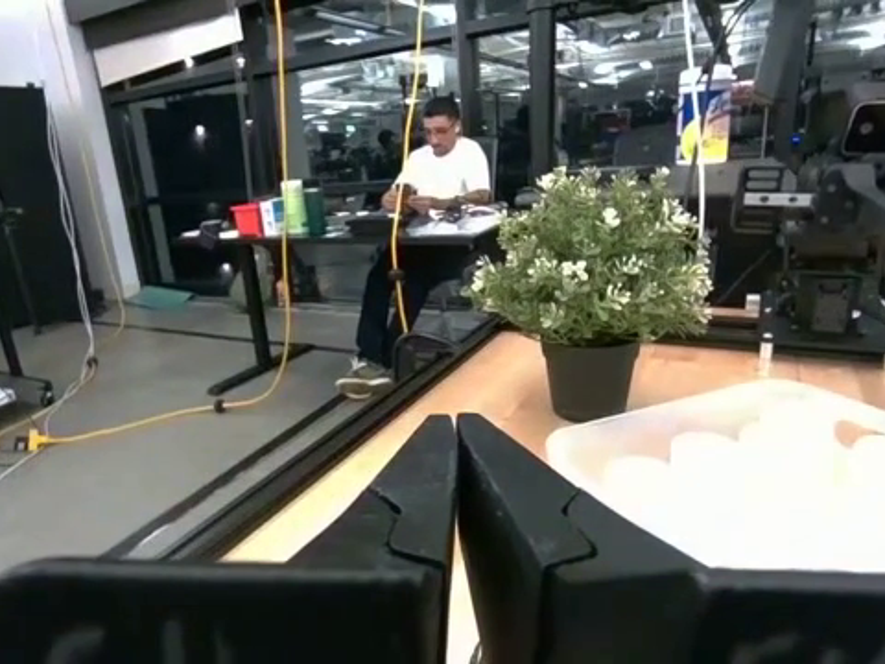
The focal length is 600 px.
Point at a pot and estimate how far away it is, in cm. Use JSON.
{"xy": [590, 369], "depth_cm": 50.4}
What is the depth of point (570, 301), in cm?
45.9
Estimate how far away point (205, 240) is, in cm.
257.9
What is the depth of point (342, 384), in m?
2.557
